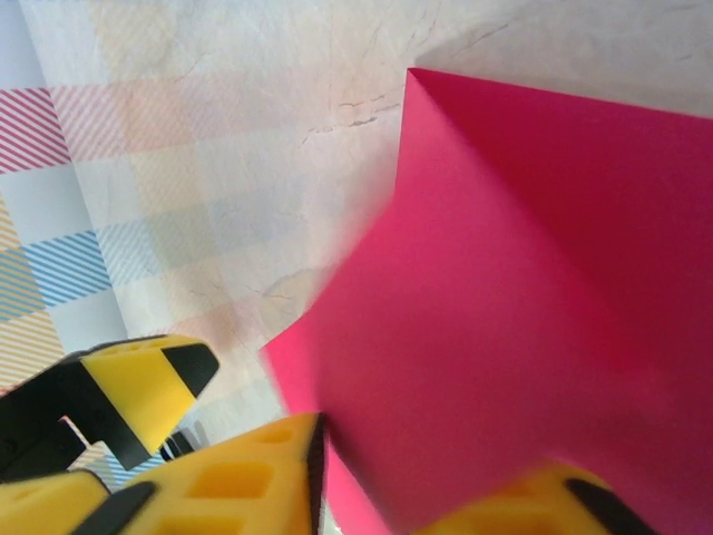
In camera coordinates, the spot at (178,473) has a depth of 65 mm.
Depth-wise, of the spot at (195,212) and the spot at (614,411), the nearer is the spot at (614,411).
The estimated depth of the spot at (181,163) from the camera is 211 mm.
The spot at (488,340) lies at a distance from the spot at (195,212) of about 178 mm.
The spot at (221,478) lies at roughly 69 mm from the camera.
